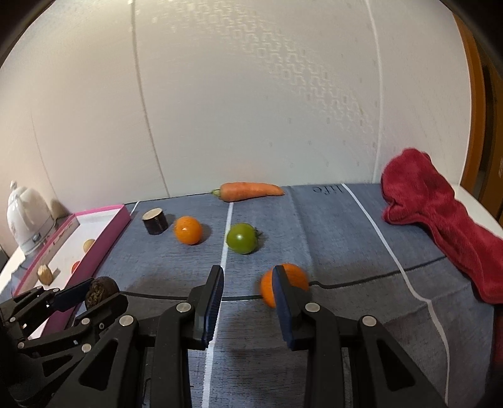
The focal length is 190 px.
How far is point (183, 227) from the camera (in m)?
0.221
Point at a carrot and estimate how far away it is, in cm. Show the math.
Position in the image: (229, 191)
Opposite edges: (212, 193), (281, 188)
Size in the image = sqrt((281 - 212)^2 + (193 - 188)^2) = 69 px
Real size ≈ 10.8 cm
Depth = focal length * real size / size in the image = 190 * 10.8 / 69 = 29.7 cm
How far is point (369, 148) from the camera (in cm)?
27.6
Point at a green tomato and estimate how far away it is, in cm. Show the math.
Position in the image: (241, 240)
Opposite edges: (226, 238), (257, 238)
Size in the image = 257 - 226 = 31 px
Real size ≈ 3.3 cm
Depth = focal length * real size / size in the image = 190 * 3.3 / 31 = 20.2 cm
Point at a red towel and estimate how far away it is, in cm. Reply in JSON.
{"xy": [409, 204], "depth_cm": 19.7}
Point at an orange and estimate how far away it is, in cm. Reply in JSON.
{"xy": [187, 230], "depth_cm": 22.0}
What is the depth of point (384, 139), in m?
0.261
